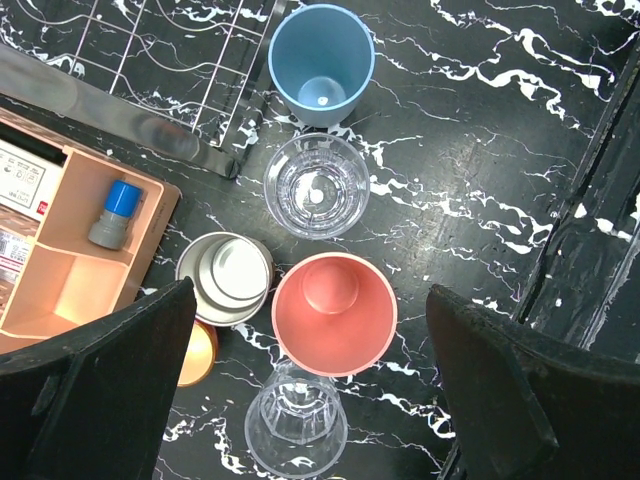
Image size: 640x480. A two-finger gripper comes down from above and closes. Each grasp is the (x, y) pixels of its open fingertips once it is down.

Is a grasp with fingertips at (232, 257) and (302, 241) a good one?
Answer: No

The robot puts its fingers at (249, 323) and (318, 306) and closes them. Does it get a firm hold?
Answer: Yes

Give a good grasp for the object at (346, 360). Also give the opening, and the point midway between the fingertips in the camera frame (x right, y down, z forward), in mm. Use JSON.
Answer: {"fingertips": [[266, 302], [373, 253]], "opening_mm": 90, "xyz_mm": [5, 27, 300]}

